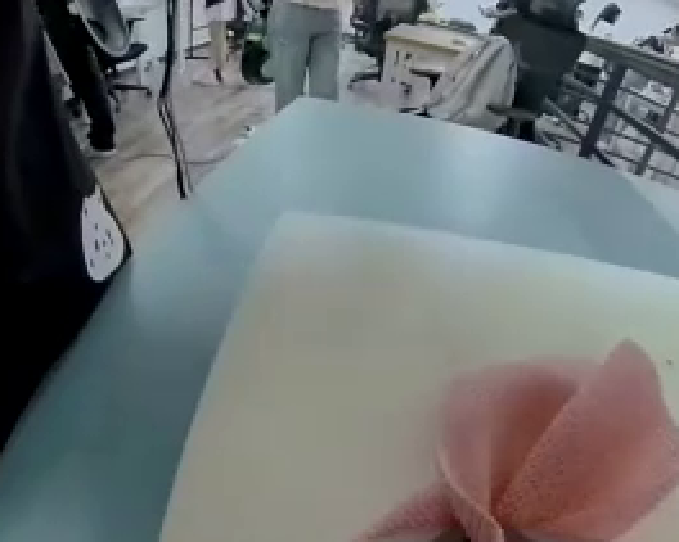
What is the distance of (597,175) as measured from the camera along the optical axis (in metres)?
0.574

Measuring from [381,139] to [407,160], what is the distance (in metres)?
0.072

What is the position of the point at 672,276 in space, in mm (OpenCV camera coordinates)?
(373, -8, 338)

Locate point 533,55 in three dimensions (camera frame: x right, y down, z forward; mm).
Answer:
(785, -1004, 1515)

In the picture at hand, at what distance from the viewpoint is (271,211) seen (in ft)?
1.230

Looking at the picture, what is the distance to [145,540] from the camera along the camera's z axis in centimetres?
14.9

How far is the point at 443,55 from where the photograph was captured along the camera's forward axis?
6.503ft

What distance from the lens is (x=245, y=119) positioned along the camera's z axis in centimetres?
309.6

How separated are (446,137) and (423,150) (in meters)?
0.089

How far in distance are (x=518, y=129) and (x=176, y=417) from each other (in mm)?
1671

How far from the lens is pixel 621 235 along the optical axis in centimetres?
40.6

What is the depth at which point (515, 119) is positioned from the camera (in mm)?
1456

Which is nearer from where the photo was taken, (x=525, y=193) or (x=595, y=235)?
(x=595, y=235)

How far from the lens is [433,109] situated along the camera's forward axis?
5.794 ft

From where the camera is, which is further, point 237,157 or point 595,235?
point 237,157

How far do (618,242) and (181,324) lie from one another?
0.453m

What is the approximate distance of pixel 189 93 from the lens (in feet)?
11.830

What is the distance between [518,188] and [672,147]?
2.528 feet

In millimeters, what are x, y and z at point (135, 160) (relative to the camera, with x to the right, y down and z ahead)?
(-1295, -697, 2502)

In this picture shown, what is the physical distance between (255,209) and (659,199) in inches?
26.13
